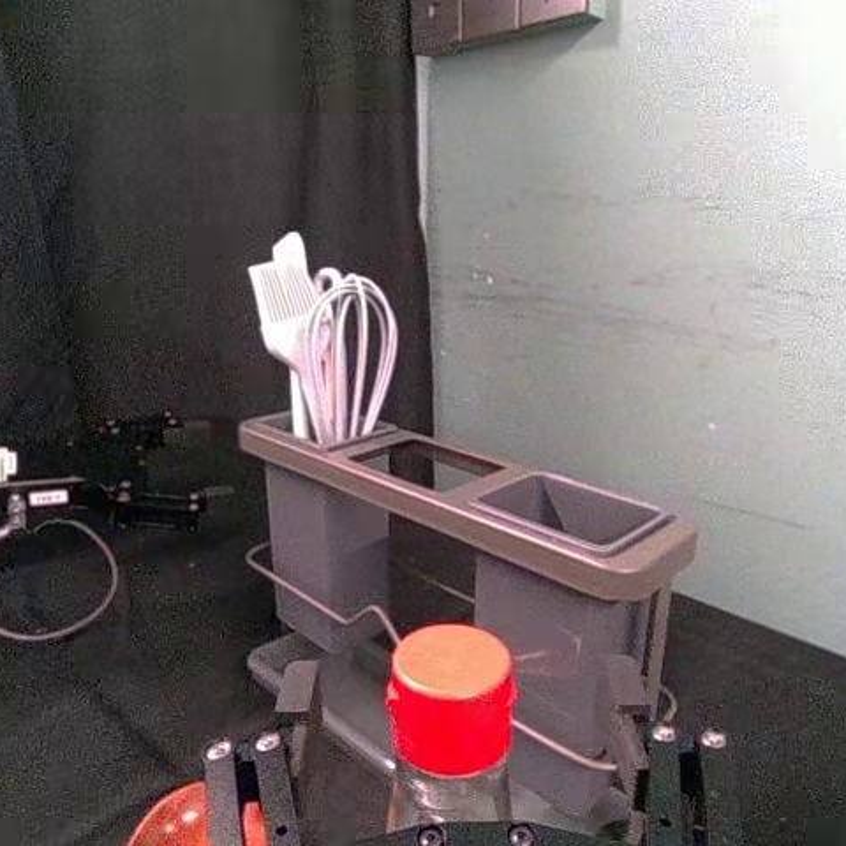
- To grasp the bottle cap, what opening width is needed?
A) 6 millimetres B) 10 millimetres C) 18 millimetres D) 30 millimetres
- D)
